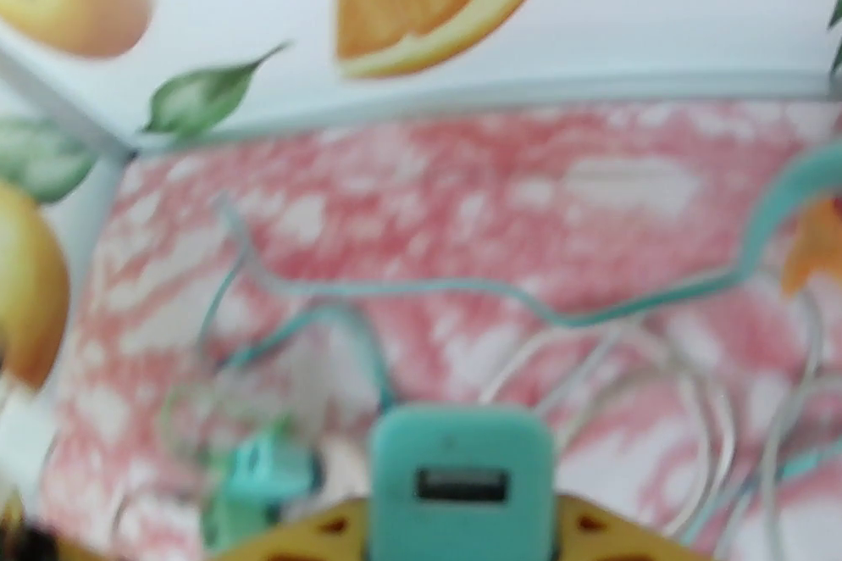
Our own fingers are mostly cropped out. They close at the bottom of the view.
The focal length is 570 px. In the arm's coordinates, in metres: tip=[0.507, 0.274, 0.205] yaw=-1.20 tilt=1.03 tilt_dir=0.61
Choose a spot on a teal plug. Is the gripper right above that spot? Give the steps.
Teal plug: at (463, 502)
Going straight down, the gripper lands at: (478, 535)
Offset right in the image: about 0.006 m (measured parallel to the ground, though from here the point appears left of the landing spot)
Offset up in the image: about 0.004 m
Image right, in the arm's axes = (cos(yaw), sin(yaw)) = (cos(-1.20), sin(-1.20)) = (0.362, -0.932)
Image up, in the arm's axes = (-sin(yaw), cos(yaw)) = (0.932, 0.362)
Move = offset right * image right + offset up * image up = 0.006 * (0.362, -0.932) + 0.004 * (0.932, 0.362) = (0.006, -0.004) m
New position = tip + move = (0.507, 0.274) + (0.006, -0.004) = (0.513, 0.270) m
Distance to move = sqrt(0.006^2 + (-0.004)^2) = 0.007 m
Lined up (within 0.02 m)? 0.007 < 0.02, so yes
